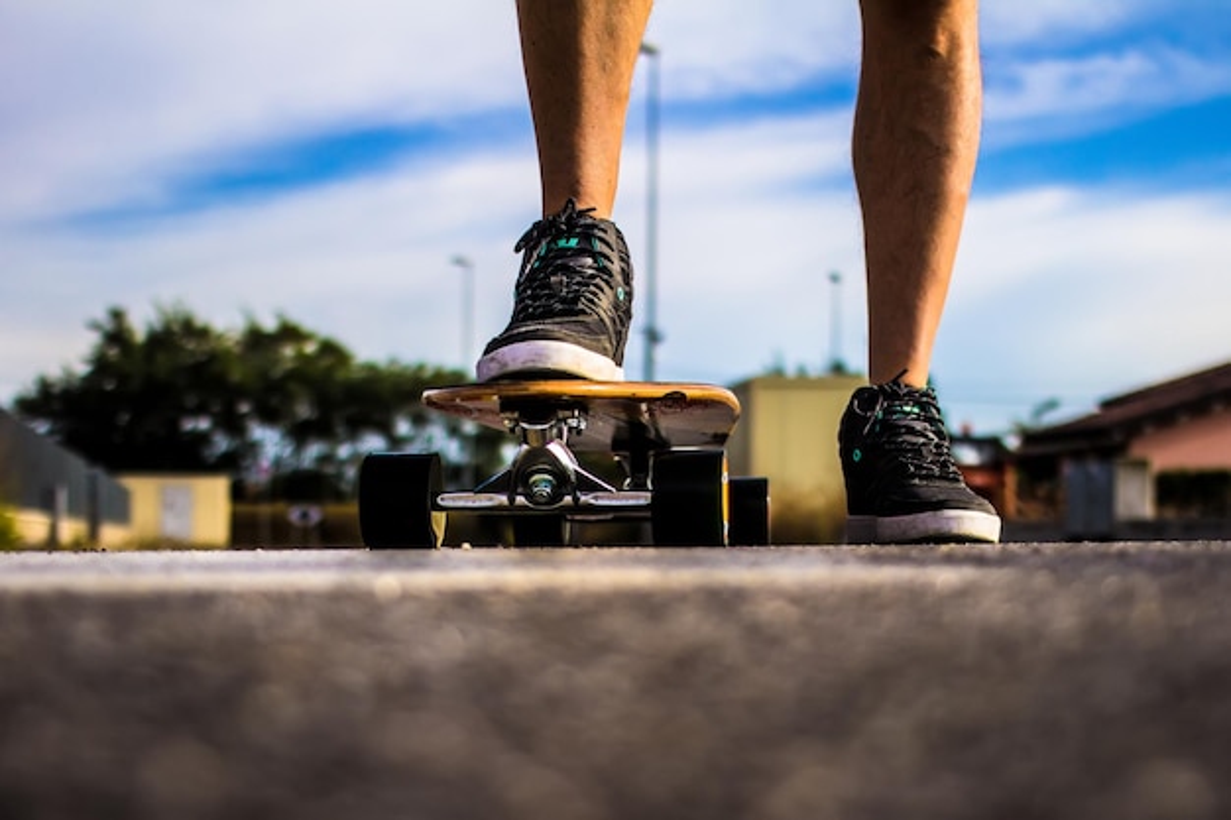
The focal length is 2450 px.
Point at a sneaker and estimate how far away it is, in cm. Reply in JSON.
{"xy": [567, 303], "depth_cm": 171.5}
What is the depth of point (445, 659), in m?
0.881
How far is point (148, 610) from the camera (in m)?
0.906
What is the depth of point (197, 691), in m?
0.871
